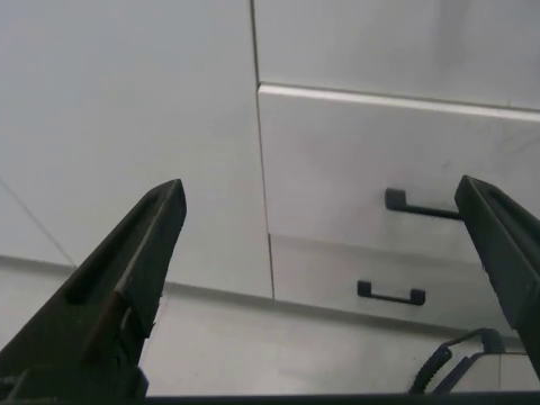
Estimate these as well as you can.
<question>Does the white drawer fronts seen at x=387, y=146 or the surface at x=322, y=340 sit farther from the camera?</question>
<answer>the surface at x=322, y=340</answer>
<question>Check which of the surface at x=379, y=104 and the surface at x=218, y=370 is farther from the camera.</question>
<answer>the surface at x=218, y=370</answer>
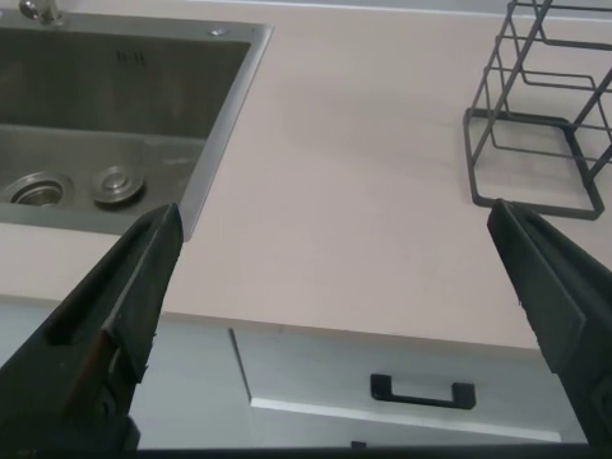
<question>Does the surface at x=347, y=258 or the dark handle seen at x=422, y=402 sit farther from the camera?</question>
<answer>the dark handle seen at x=422, y=402</answer>
<question>Check which of the surface at x=328, y=106 and the surface at x=26, y=144 is farther from the camera.</question>
<answer>the surface at x=26, y=144</answer>
